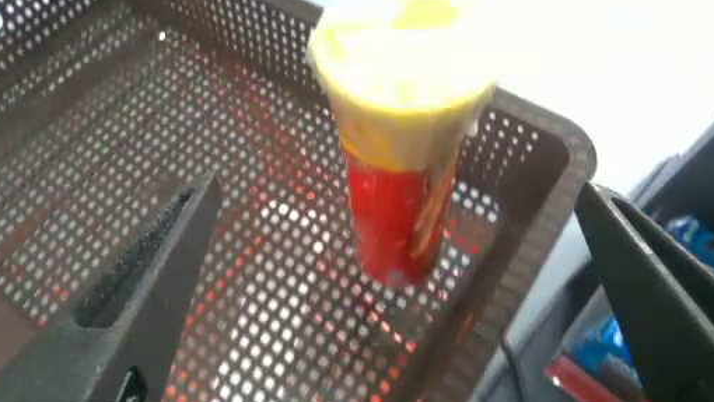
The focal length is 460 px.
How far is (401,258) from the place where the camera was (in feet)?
0.905

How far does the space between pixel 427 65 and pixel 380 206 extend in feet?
0.258

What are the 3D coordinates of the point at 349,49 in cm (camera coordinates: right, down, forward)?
(-0.3, -5.3, 16.3)

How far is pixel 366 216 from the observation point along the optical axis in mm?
239

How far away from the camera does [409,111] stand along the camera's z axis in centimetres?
15.3

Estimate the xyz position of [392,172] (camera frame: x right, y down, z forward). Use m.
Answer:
(0.015, -0.011, 0.188)

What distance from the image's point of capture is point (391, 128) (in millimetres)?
160

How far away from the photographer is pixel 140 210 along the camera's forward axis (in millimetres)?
389

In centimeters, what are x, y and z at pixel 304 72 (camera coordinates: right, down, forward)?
(-4.7, -11.6, 41.9)

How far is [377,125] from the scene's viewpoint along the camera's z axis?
0.531 feet

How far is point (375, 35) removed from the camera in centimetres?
16.5

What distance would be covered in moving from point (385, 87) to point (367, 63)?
0.039 feet

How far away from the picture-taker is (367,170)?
193mm

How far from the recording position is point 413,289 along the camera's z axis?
1.124 ft
